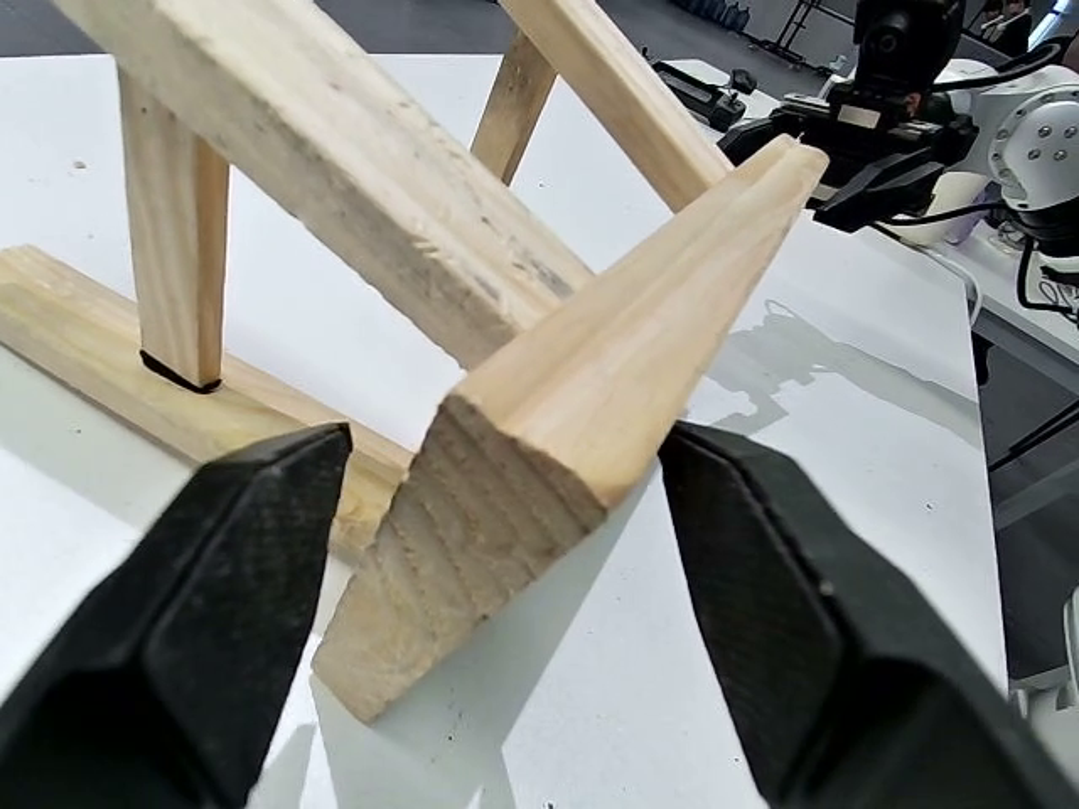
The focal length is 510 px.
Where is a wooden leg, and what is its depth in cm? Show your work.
Pixel: (526, 76)
Endpoints: (489, 97), (537, 118)
Apparent size = sqrt((537 - 489)**2 + (118 - 97)**2) = 52 px
Actual size ~ 2.4 cm
Depth = focal length * actual size / apparent size = 510 * 2.4 / 52 = 23.5 cm
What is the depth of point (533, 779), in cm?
15.0
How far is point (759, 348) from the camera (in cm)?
38.0
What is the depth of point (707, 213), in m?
0.140
